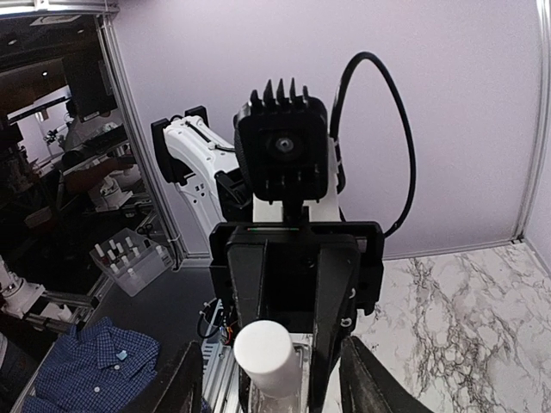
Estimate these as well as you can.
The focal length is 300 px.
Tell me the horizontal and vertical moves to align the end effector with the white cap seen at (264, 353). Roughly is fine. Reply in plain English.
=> Along its own axes, the gripper should go toward the white cap seen at (264, 353) by 0cm left and 2cm up.
